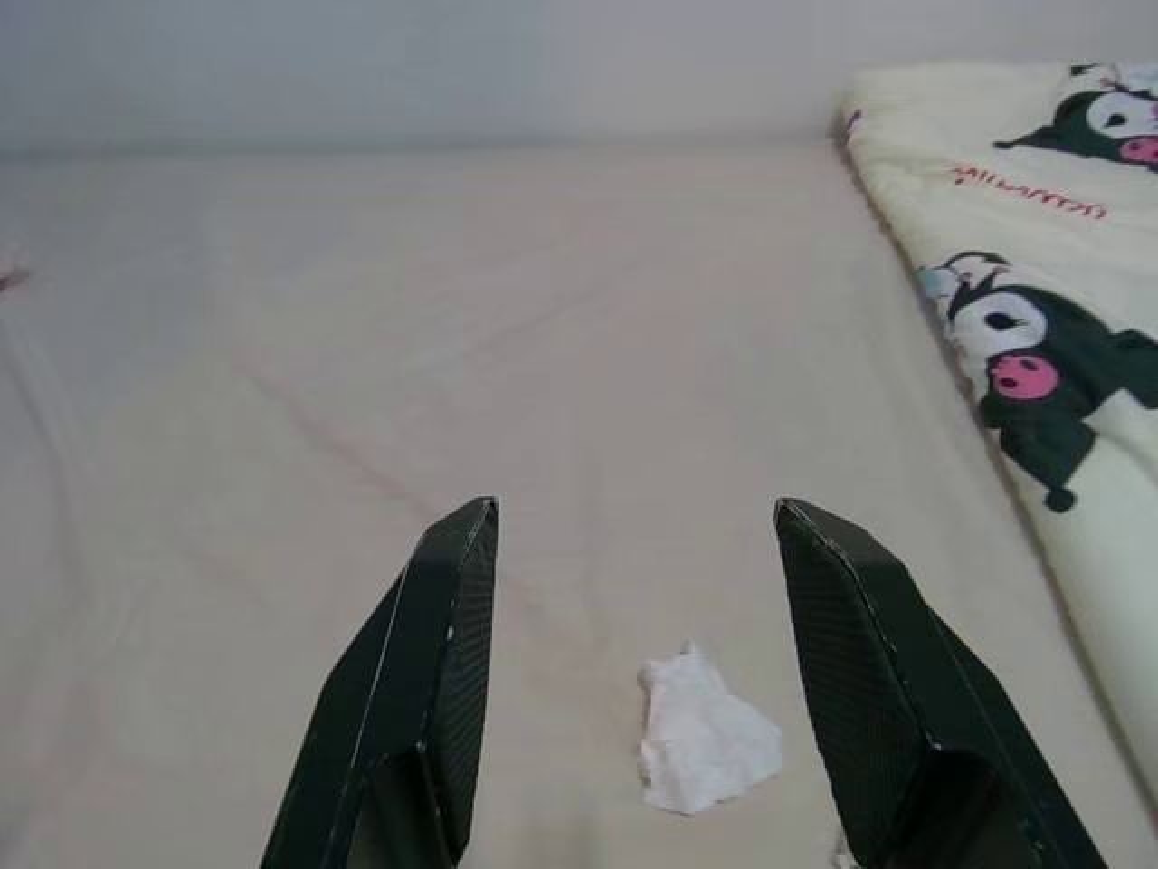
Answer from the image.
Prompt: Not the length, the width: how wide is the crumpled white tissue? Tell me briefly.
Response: About 7.3 centimeters across.

